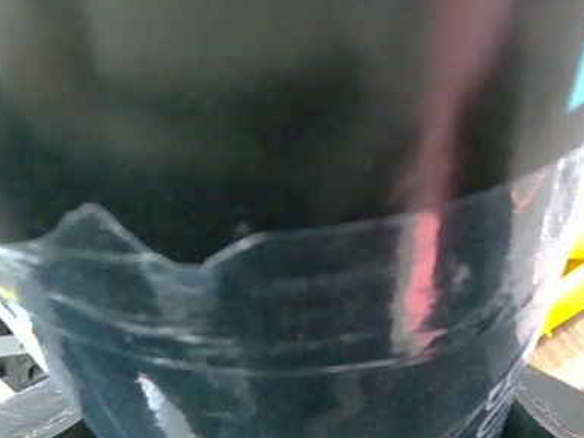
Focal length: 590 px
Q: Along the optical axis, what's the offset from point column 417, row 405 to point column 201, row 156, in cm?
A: -2.1
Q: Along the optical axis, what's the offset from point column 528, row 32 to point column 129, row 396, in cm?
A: 2.1
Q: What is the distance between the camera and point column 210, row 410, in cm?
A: 6.7
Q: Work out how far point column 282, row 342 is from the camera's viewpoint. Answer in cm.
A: 6.1
